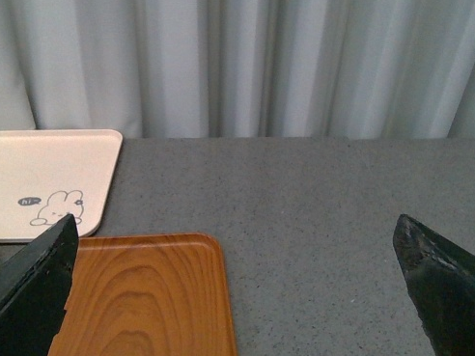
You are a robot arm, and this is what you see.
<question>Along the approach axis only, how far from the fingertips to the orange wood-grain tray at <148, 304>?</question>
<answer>18.4 cm.</answer>
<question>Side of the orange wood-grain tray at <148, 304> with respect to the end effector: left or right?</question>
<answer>Left.</answer>
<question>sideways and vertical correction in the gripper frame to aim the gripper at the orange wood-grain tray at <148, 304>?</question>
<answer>Left by 5.9 cm and down by 28.2 cm.</answer>
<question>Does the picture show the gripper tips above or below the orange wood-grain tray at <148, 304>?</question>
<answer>Above.</answer>
